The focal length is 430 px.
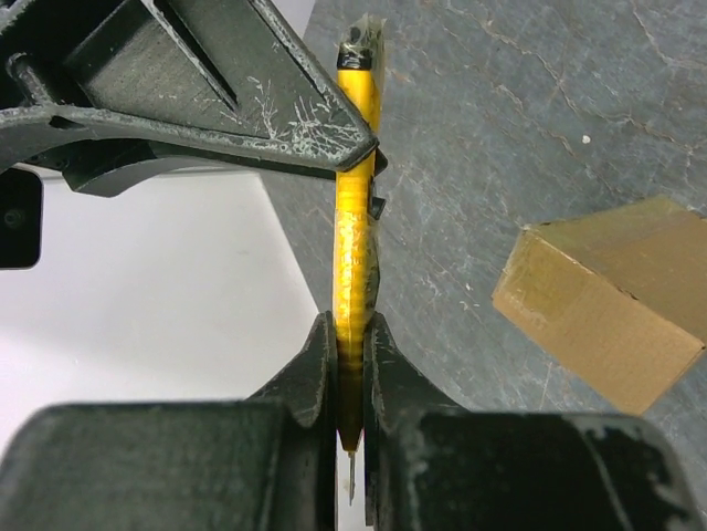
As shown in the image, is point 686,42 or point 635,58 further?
point 635,58

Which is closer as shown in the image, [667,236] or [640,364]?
[640,364]

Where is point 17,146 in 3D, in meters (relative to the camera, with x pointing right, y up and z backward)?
(-0.099, 0.035, -0.124)

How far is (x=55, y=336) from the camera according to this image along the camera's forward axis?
64.3 cm

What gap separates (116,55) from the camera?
0.391 ft

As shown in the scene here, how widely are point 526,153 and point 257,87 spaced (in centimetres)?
36.6

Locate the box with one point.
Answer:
(602, 299)

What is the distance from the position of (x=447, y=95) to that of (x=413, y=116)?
5.9 centimetres

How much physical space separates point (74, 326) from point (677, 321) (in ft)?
2.464

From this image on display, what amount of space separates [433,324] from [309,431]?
0.540 meters

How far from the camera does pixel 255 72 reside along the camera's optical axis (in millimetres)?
112

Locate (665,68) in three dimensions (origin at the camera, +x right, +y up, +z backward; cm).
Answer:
(22.6, 14.7, -31.7)

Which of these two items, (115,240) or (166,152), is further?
(115,240)

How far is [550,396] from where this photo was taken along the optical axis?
44.3cm

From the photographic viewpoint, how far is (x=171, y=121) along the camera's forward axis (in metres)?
0.117

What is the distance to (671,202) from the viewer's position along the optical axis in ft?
1.057

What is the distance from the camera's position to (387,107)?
572 mm

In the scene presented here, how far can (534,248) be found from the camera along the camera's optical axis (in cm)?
22.4
